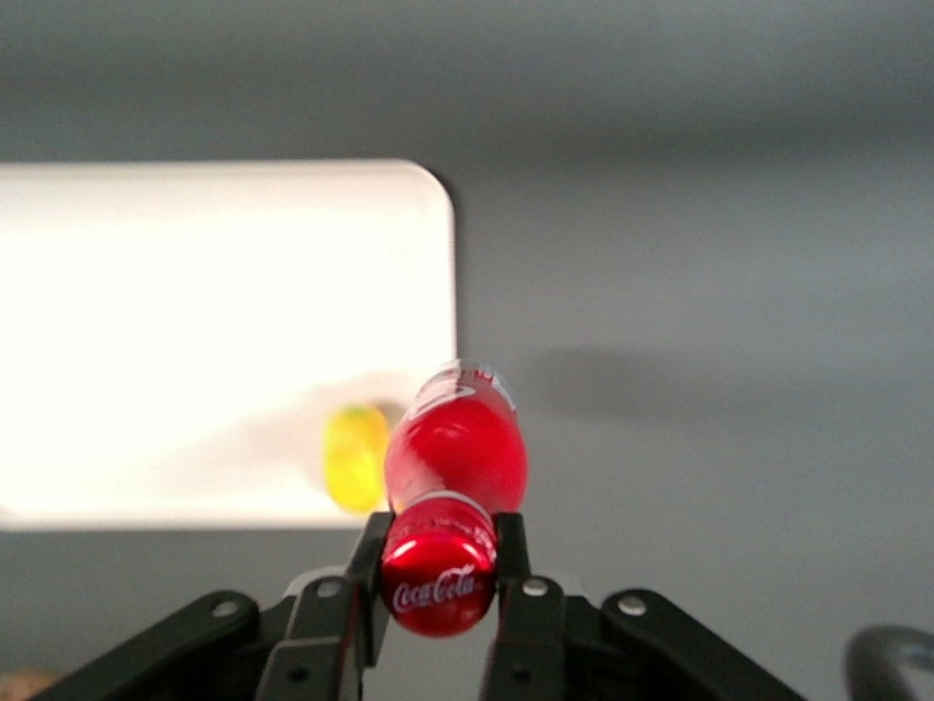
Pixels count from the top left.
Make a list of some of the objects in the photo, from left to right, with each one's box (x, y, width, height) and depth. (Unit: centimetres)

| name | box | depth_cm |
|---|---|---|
| white cutting board | [0, 161, 455, 369] | 40.8 |
| yellow lemon | [324, 406, 66, 107] | 37.8 |

